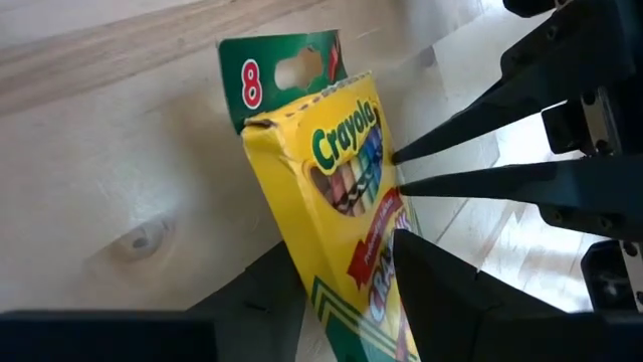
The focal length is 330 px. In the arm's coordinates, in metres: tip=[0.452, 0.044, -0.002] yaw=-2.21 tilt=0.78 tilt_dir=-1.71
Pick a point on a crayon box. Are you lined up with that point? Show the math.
Crayon box: pixel (332, 201)
Going straight down, the gripper lands at: (354, 240)
Gap right in the picture ≈ -0.023 m
Gap up in the picture ≈ 0.014 m
Picture right, in the arm's axes = (cos(yaw), sin(yaw)) = (cos(-2.21), sin(-2.21)) = (-0.597, -0.803)
Picture up, in the arm's axes = (-sin(yaw), cos(yaw)) = (0.803, -0.597)
Move = gap right × picture right + gap up × picture up = -0.023 × (-0.597, -0.803) + 0.014 × (0.803, -0.597) = (0.025, 0.010) m
Target = tip + move = (0.452, 0.044) + (0.025, 0.010) = (0.477, 0.054) m
Distance to move = √(0.025² + 0.010²) = 0.027 m
Lined up (within 0.02 m)? 0.027 ≥ 0.02, so no
